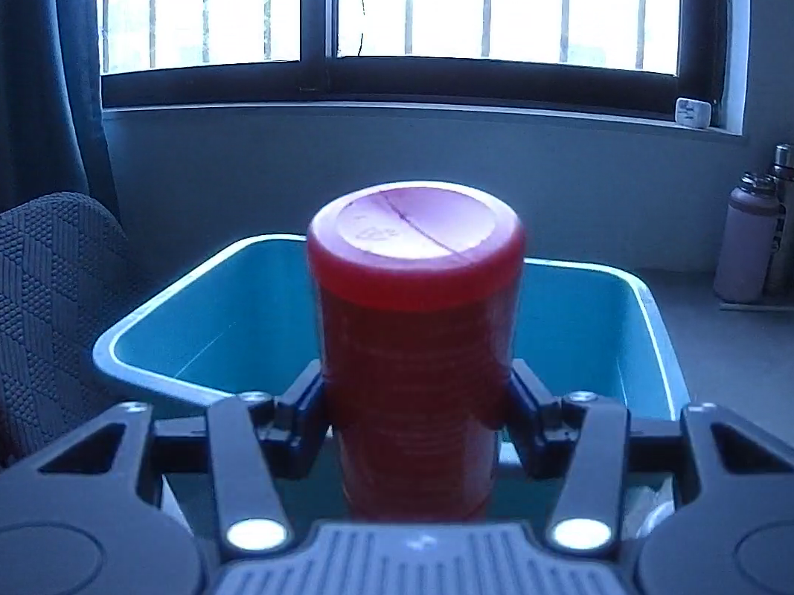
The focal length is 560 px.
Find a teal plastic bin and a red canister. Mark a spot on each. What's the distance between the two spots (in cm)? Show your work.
Teal plastic bin: at (234, 327), depth ≈ 40.8 cm
Red canister: at (416, 267), depth ≈ 9.2 cm
Gap across the image ≈ 15.9 cm
Depth gap = 40.8 - 9.2 = 31.6 cm
Total distance = √(gap across the image² + depth gap²) = √(15.9² + 31.6²) = 35.4 cm
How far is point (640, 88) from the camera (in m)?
0.916
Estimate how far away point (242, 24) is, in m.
0.995
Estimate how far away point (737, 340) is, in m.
0.639
